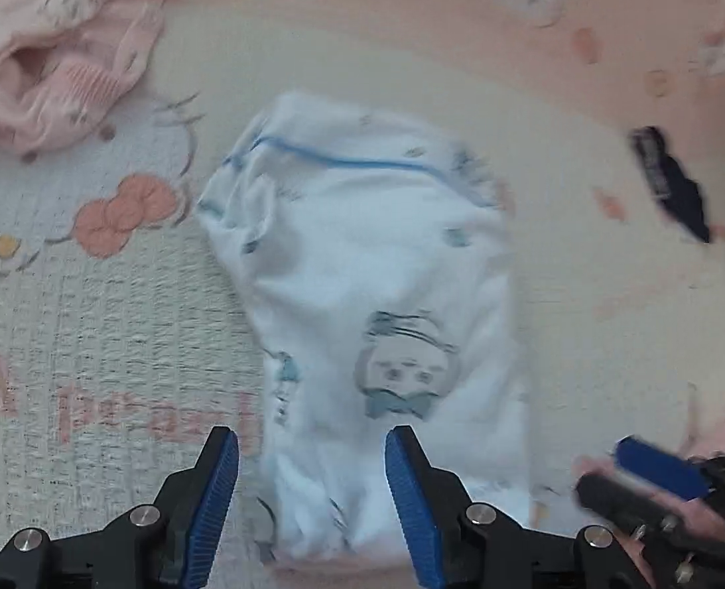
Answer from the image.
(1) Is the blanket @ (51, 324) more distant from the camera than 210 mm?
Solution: nope
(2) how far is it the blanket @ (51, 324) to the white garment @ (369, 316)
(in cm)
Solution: 12.9 cm
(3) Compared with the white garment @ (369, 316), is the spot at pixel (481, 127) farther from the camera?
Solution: yep
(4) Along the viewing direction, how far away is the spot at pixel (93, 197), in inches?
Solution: 6.1 in
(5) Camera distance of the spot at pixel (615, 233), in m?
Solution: 0.329 m
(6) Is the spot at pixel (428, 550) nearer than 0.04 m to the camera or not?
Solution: nope
